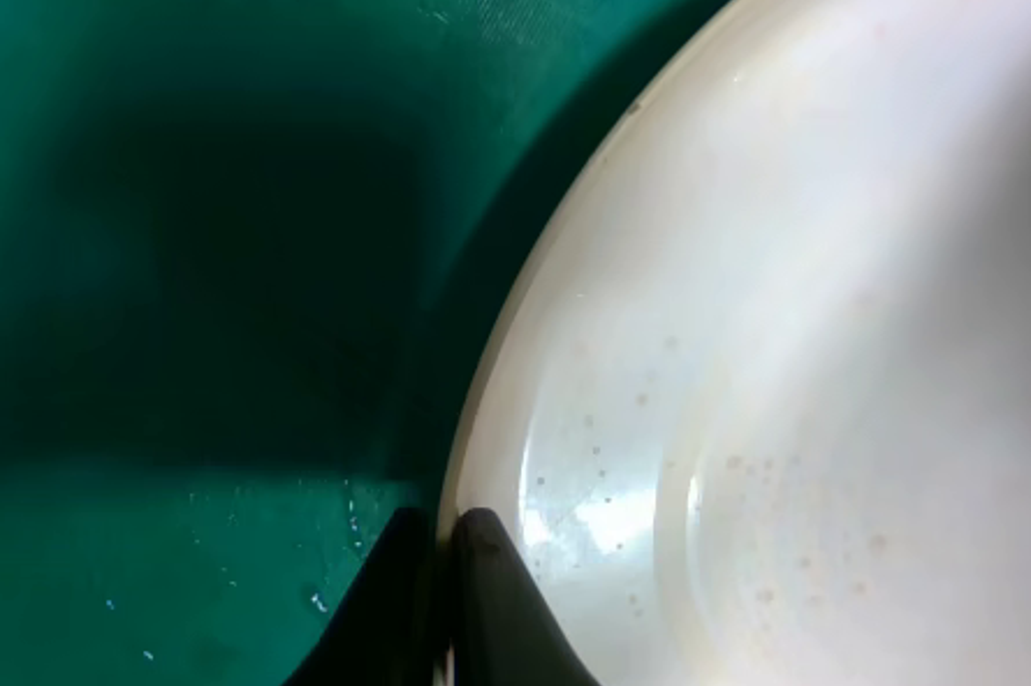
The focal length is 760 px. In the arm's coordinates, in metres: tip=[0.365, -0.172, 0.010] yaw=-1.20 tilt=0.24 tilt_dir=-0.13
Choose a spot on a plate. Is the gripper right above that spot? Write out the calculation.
Plate: at (858, 325)
Where the gripper would land: (426, 486)
Error right in the picture ≈ 0.062 m
Error up in the picture ≈ 0.024 m
Picture right, in the arm's axes = (cos(yaw), sin(yaw)) = (cos(-1.20), sin(-1.20)) = (0.362, -0.932)
Picture up, in the arm's axes = (-sin(yaw), cos(yaw)) = (0.932, 0.362)
Move = error right × picture right + error up × picture up = 0.062 × (0.362, -0.932) + 0.024 × (0.932, 0.362) = (0.045, -0.049) m
New position = tip + move = (0.365, -0.172) + (0.045, -0.049) = (0.410, -0.221) m
Length of the move = √(0.045² + (-0.049)²) = 0.067 m
Lined up (within 0.02 m)? 0.067 ≥ 0.02, so no
